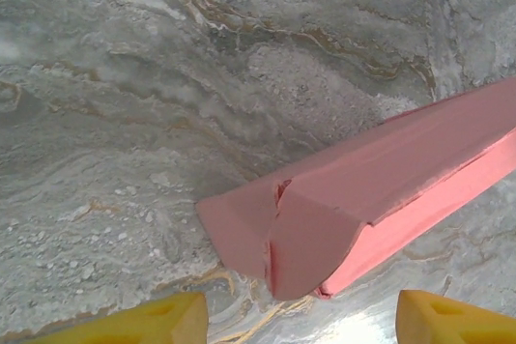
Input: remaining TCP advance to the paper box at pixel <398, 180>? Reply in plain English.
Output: Looking down the gripper's axis, the fingertips are behind the paper box at pixel <398, 180> by 3.1 cm.
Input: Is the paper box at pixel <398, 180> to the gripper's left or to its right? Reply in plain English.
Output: Aligning the TCP with the paper box at pixel <398, 180> requires a shift to the right.
